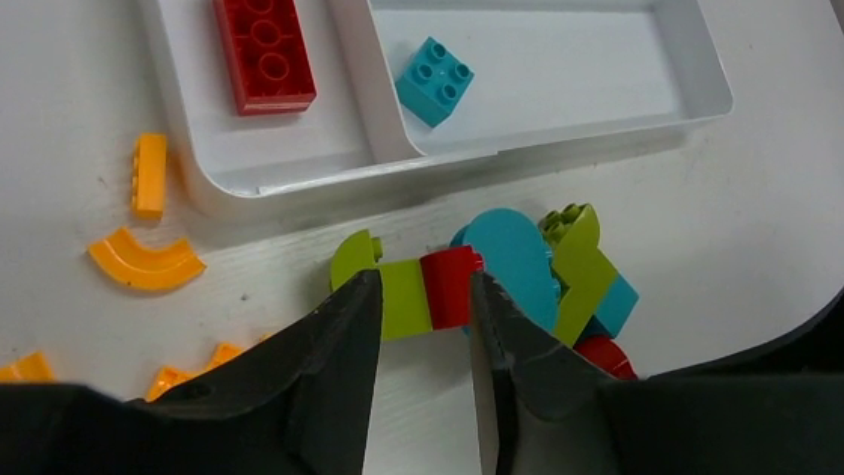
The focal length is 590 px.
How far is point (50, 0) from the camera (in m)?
0.242
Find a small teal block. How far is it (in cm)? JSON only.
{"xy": [433, 82], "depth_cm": 29.8}
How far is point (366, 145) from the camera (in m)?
0.295
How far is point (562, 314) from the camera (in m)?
0.293
